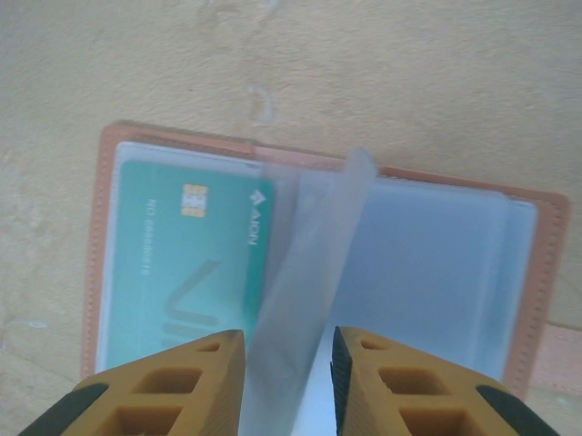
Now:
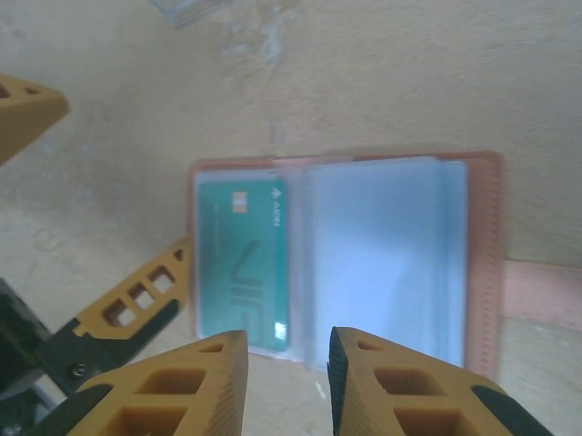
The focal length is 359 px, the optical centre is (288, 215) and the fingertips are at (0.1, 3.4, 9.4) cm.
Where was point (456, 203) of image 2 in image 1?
[519, 254]
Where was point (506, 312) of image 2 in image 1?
[533, 382]
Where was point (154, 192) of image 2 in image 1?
[31, 155]
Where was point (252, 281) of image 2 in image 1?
[200, 317]
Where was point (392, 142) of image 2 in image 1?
[434, 156]
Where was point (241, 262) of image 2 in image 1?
[186, 288]
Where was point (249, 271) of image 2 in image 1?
[197, 303]
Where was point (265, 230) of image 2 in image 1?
[231, 248]
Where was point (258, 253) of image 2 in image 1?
[216, 280]
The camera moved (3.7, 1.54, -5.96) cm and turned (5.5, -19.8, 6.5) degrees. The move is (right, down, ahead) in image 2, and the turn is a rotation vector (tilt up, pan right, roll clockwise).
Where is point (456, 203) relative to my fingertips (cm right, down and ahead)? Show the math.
Match in image 1: (519, 254)
Lens distortion: small
Corrected for the turn = (519, 254) rotated by (-5.5, 19.8, -6.5) degrees = (770, 266)
Shift in x = 770 - 456 = 314 px
Pixels from centre = 770 - 288 = 482 px
Depth = (focal length · move right - pixels from centre · move ahead) / shift = (359 · 3.7 - 482 · (-5.96)) / 314 = (1328.3 - (-2872.72)) / 314 = 4201.02 / 314 = 13.4 cm
Right of the camera = (x - centre x) · depth / focal length = (456 - 288) · 13.4 / 359 = 6.3 cm
Down from the camera = (y - centre y) · depth / focal length = (203 - 215) · 13.4 / 359 = -0.4 cm
Offset = (right, down, depth) - fingertips = (6.3, -0.4, 13.4) - (0.1, 3.4, 9.4) = (6.2, -3.8, 4.0) cm
Between the fingers? no
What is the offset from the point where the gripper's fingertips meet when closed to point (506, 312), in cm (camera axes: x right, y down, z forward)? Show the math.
Match in image 1: (533, 382)
Lens distortion: small
Corrected for the turn = (533, 382) rotated by (-5.5, 19.8, -6.5) degrees = (848, 460)
Shift in x = 848 - 506 = 342 px
Pixels from centre = 848 - 288 = 560 px
Depth = (focal length · move right - pixels from centre · move ahead) / shift = (359 · 3.7 - 560 · (-5.96)) / 342 = (1328.3 - (-3337.6)) / 342 = 4665.9 / 342 = 13.6 cm
Right of the camera = (x - centre x) · depth / focal length = (506 - 288) · 13.6 / 359 = 8.3 cm
Down from the camera = (y - centre y) · depth / focal length = (312 - 215) · 13.6 / 359 = 3.7 cm
Offset = (right, down, depth) - fingertips = (8.3, 3.7, 13.6) - (0.1, 3.4, 9.4) = (8.2, 0.3, 4.2) cm
Between the fingers? no
